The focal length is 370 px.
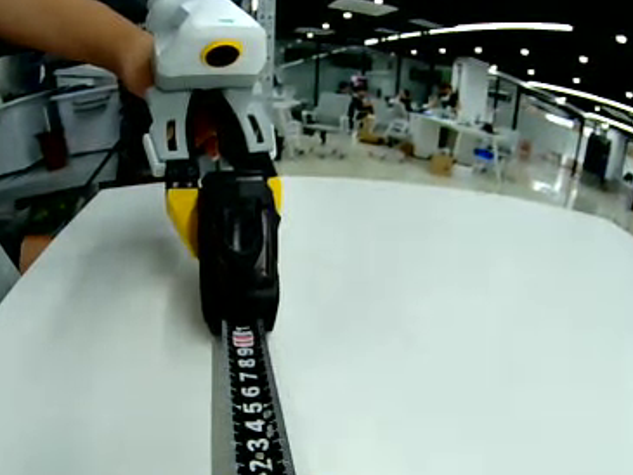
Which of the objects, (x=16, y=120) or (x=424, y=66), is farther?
(x=424, y=66)

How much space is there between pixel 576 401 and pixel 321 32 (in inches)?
248.40

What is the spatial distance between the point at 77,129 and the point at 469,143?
457.8 cm

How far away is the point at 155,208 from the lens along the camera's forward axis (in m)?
0.431

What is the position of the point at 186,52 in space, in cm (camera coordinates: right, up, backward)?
(-7.8, 12.3, -20.6)

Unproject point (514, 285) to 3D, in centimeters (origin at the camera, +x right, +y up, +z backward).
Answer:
(19.2, -3.8, -31.8)

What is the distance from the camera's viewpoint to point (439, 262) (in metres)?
0.347

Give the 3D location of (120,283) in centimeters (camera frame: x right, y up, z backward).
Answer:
(-15.7, -3.3, -26.4)

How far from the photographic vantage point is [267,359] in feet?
0.542

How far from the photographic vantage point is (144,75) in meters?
0.265

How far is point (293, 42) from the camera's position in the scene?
541.8 centimetres

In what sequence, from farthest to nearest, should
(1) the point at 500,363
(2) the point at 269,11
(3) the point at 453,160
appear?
(3) the point at 453,160 > (2) the point at 269,11 > (1) the point at 500,363

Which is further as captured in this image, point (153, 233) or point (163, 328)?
point (153, 233)

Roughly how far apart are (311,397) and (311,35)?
6.299 meters

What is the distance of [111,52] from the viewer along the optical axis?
0.273 metres

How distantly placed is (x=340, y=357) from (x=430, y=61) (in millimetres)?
6452

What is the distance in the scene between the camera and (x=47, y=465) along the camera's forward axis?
0.355 ft

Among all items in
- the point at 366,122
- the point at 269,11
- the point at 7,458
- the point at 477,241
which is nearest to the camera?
the point at 7,458

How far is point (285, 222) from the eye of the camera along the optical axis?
1.339 ft

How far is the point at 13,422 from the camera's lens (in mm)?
123

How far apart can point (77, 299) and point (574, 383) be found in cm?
37.3

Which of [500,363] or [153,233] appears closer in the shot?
[500,363]

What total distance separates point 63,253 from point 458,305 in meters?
0.368
